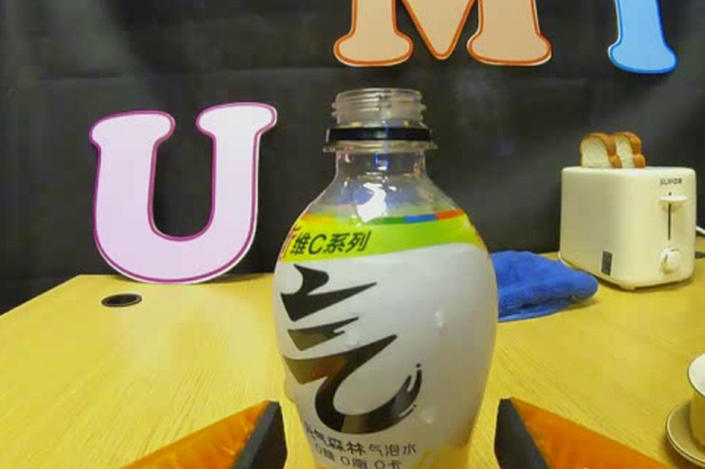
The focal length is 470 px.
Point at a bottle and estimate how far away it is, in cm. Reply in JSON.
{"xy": [382, 301], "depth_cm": 10.2}
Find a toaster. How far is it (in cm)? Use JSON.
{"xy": [629, 206], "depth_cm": 48.3}
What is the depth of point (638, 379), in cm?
28.1
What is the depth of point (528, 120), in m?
0.70
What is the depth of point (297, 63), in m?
0.63
